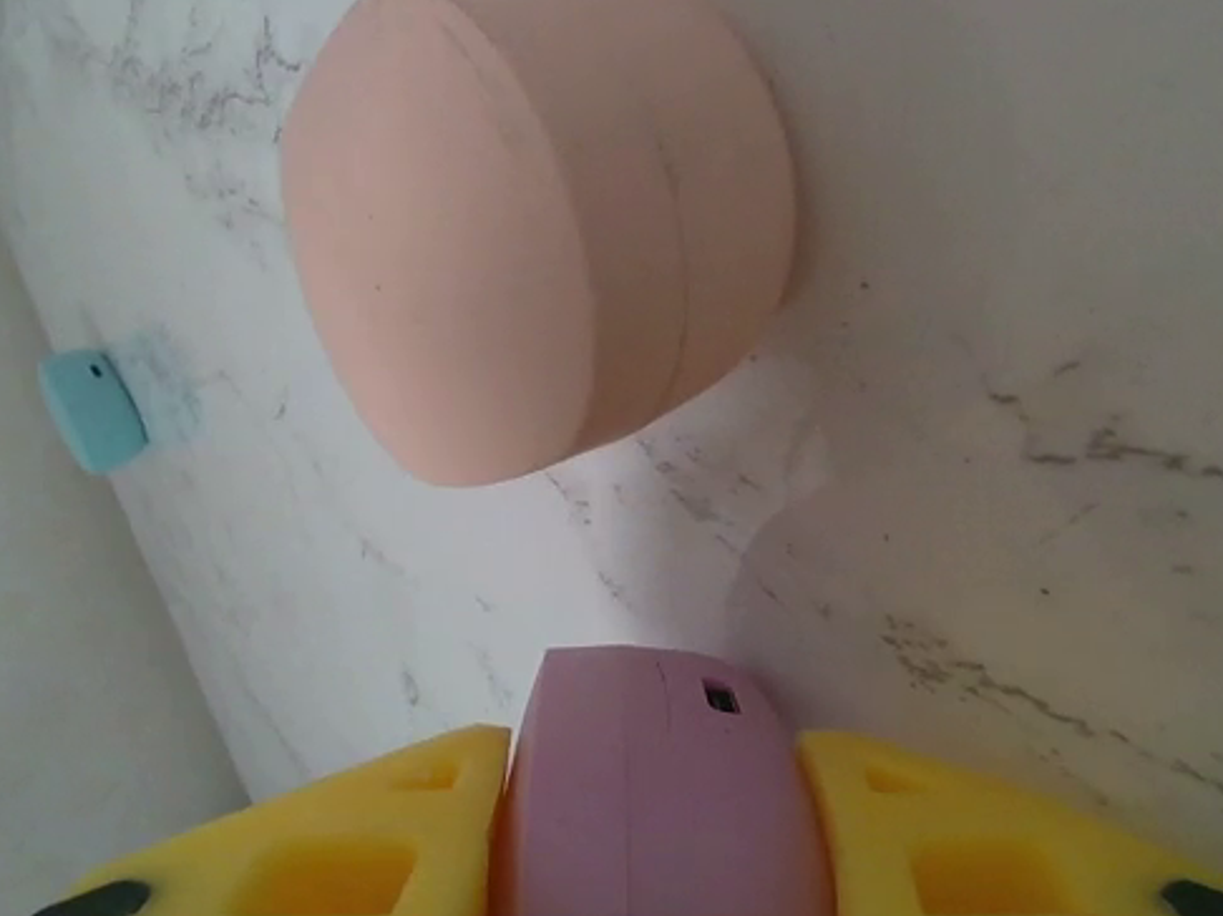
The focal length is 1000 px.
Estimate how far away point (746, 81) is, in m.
0.074
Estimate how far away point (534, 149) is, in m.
0.063
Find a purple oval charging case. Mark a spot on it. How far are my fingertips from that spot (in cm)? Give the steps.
Where the fingertips would meet: at (658, 775), depth ≈ 9.3 cm
Purple oval charging case: at (653, 844), depth ≈ 7.3 cm
Ahead = object depth - fingertip depth = 7.3 - 9.3 = -2.0 cm
Right of the fingertips ≈ 0.0 cm
Down from the fingertips ≈ -0.2 cm
Total distance = sqrt(ahead^2 + right^2 + down^2) = sqrt((-2.0)^2 + 0.0^2 + (-0.2)^2) = 2.0 cm
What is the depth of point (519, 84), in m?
0.063
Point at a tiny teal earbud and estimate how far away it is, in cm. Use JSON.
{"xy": [96, 408], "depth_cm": 40.0}
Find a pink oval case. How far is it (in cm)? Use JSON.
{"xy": [534, 252], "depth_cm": 6.7}
